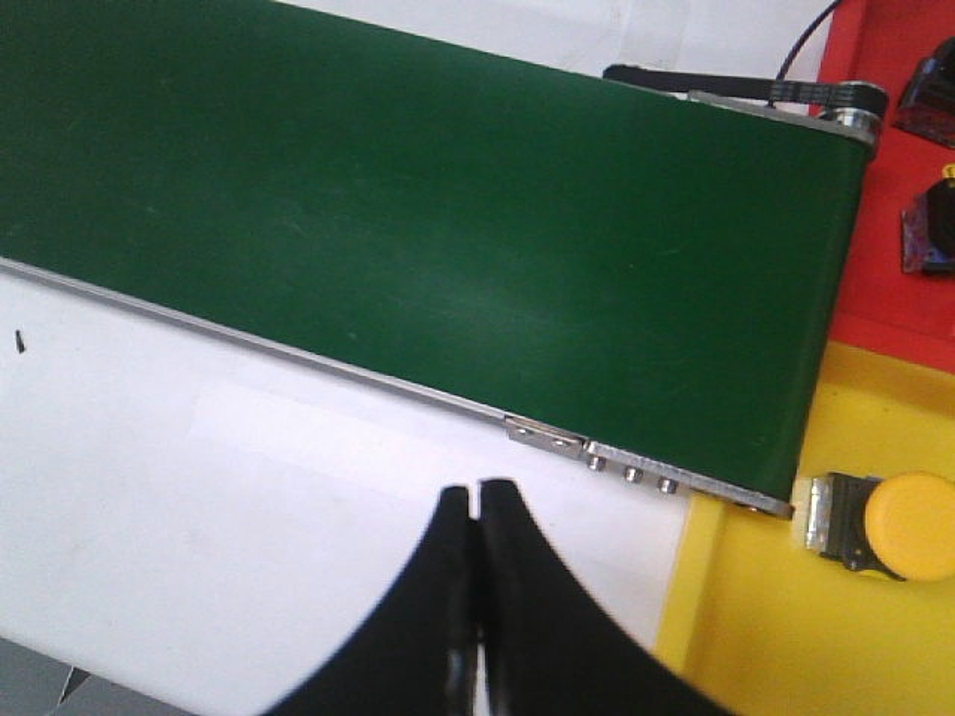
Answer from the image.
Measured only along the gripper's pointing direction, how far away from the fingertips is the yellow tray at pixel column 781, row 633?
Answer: 0.155 m
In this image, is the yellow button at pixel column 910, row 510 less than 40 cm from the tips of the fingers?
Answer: yes
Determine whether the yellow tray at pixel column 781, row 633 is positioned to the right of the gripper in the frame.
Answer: yes
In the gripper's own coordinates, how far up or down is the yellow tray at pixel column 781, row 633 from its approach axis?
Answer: 0.160 m down
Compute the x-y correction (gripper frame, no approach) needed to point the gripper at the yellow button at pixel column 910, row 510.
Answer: 0.150 m to the right, 0.074 m down
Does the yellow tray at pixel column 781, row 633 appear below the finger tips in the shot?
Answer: yes
